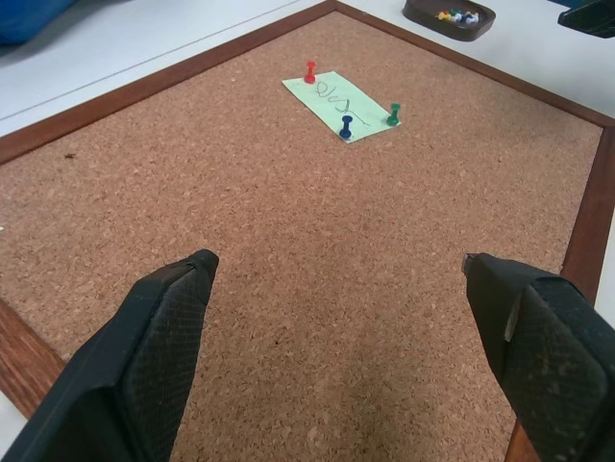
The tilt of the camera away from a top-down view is 41 degrees.
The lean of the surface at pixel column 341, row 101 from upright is 88 degrees.
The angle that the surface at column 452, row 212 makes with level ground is 2 degrees.
